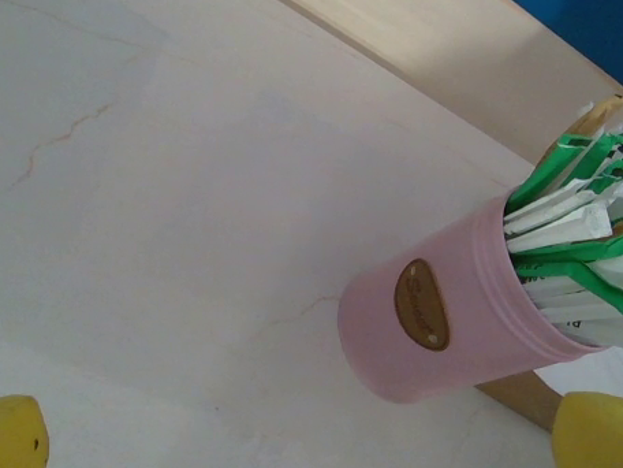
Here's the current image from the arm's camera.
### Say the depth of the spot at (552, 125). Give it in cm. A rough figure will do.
64

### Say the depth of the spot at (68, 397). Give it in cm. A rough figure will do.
28

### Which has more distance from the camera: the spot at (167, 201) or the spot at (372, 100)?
spot at (372, 100)

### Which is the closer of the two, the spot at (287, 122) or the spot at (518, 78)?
spot at (287, 122)

